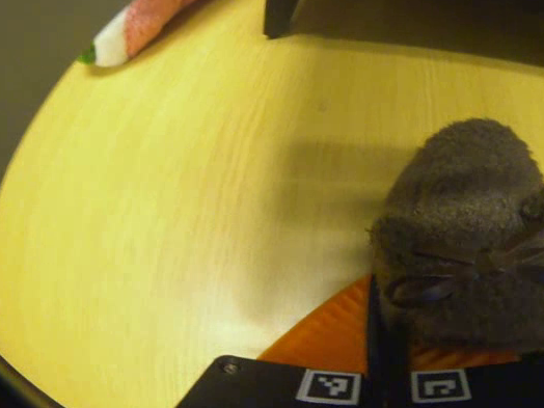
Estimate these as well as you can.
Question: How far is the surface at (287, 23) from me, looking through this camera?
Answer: 10.7 in

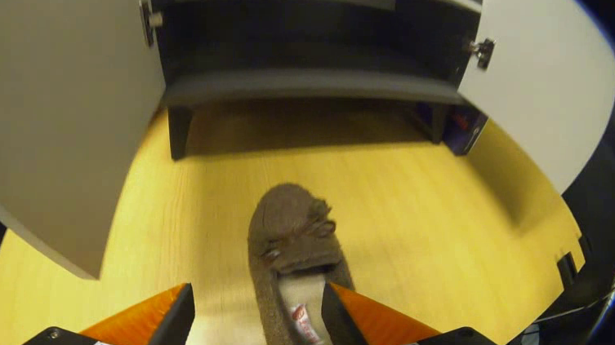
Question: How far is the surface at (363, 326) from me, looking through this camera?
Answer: 3.7 in

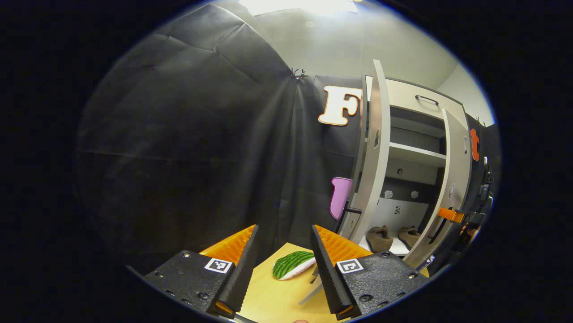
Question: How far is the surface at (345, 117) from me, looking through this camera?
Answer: 29.6 in

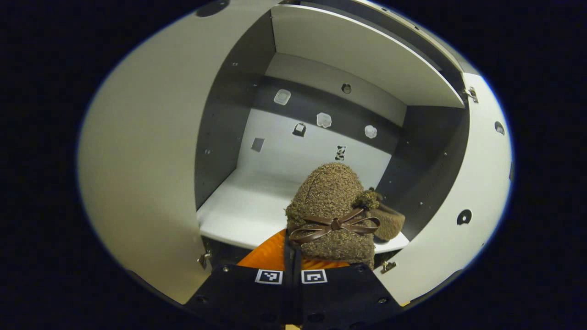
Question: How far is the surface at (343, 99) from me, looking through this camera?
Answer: 14.8 in

